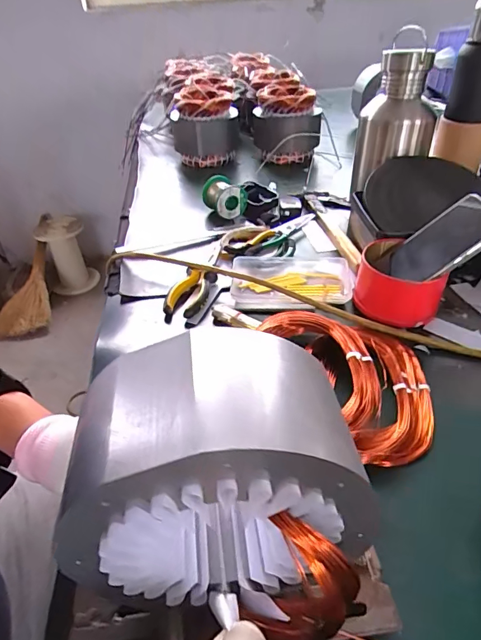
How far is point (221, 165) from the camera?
3.339ft

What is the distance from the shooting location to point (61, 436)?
34.1 centimetres

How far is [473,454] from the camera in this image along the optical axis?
37.8cm

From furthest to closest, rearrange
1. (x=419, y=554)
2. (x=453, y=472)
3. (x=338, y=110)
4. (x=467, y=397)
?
(x=338, y=110), (x=467, y=397), (x=453, y=472), (x=419, y=554)

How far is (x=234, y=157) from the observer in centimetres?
101.1

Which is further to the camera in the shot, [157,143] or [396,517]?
[157,143]

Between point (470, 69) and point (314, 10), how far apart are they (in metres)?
1.06

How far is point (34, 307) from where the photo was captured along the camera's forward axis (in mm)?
1791

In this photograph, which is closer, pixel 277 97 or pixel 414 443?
pixel 414 443

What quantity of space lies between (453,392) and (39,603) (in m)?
0.48

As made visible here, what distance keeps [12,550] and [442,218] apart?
630mm

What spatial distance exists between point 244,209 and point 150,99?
0.64m

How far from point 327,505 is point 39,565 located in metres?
0.42

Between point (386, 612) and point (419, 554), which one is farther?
point (419, 554)

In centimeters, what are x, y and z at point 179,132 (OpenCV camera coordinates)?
(-14.2, -43.5, 100.9)

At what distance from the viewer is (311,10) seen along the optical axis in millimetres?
1560

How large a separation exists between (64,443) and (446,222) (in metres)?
0.49

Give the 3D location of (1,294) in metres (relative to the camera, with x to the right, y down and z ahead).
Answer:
(-1.047, -0.114, 1.907)

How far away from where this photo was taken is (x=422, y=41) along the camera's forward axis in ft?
2.23

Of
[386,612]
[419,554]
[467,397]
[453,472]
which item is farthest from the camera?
[467,397]

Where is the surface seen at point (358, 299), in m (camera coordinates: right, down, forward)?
(0.152, -0.026, 0.560)

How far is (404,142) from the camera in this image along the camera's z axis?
0.73 m

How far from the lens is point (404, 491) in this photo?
362 millimetres
